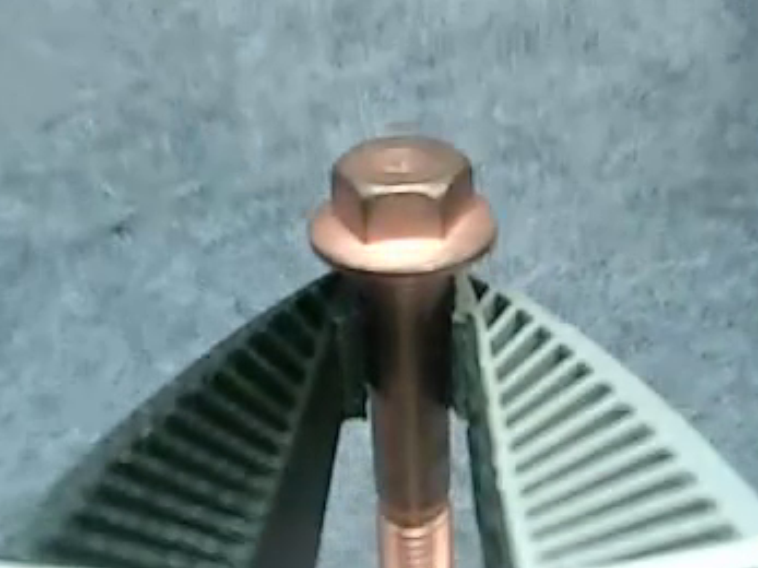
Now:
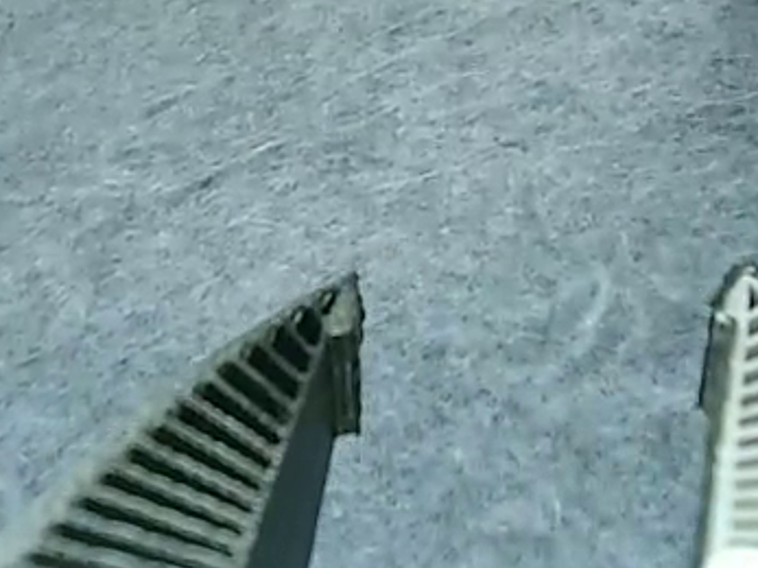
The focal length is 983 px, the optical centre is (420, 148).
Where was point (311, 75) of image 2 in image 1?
[239, 85]
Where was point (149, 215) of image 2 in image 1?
[48, 258]
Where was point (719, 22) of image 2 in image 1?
[732, 61]
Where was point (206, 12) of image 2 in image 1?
out of view
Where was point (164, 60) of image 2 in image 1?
[56, 42]
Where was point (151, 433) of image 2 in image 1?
on the gripper
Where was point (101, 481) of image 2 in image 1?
on the gripper
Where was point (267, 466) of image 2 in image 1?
on the gripper
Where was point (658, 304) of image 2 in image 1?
hidden
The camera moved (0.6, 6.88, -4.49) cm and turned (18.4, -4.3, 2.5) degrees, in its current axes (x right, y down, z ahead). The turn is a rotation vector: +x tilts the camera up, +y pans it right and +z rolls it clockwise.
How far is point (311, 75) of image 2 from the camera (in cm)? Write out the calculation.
Match in image 1: (239, 85)
Lens distortion: small
With the camera's turn undone = (239, 85) rotated by (-18.4, 4.3, -2.5) degrees = (315, 412)
Parallax in y = 412 - 75 = 337 px
Pixels from centre = 412 - 148 = 264 px
Depth = (focal length × move down - pixels from centre × move ahead) / parallax = (983 × 6.88 - 264 × (-4.49)) / 337 = (6763.04 - (-1185.36)) / 337 = 7948.4 / 337 = 23.6 cm
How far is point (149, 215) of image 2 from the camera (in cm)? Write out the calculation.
Match in image 1: (48, 258)
Lens distortion: small
With the camera's turn undone = (48, 258) rotated by (-18.4, 4.3, -2.5) degrees = (112, 611)
Parallax in y = 611 - 215 = 396 px
Pixels from centre = 611 - 148 = 463 px
Depth = (focal length × move down - pixels from centre × move ahead) / parallax = (983 × 6.88 - 463 × (-4.49)) / 396 = (6763.04 - (-2078.87)) / 396 = 8841.91 / 396 = 22.3 cm
